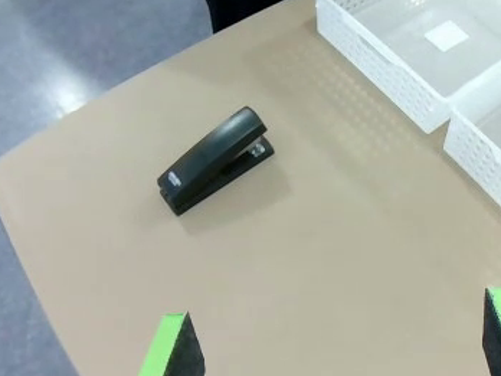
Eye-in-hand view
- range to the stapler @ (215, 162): 47.5 centimeters.
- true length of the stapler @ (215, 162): 11.5 centimeters.
